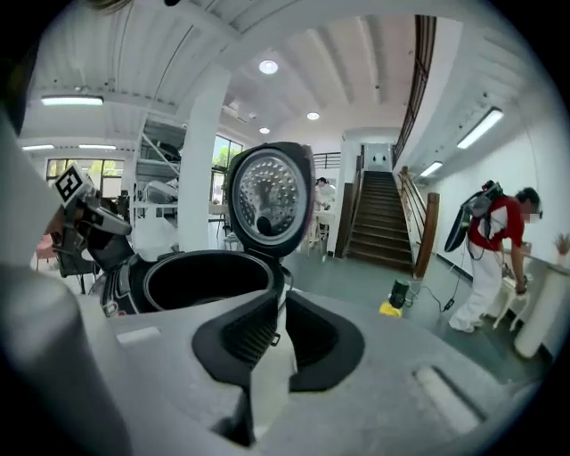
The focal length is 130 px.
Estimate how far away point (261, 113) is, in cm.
484.5
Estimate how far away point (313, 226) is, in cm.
253.0
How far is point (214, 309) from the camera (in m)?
0.068
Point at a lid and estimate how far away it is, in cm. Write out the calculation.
Location: (270, 184)
Endpoints: (271, 143), (271, 256)
Size in pixels = 256 - 143 = 113 px
True size ~ 26.3 cm
Depth = focal length * true size / size in pixels = 130 * 26.3 / 113 = 30.3 cm
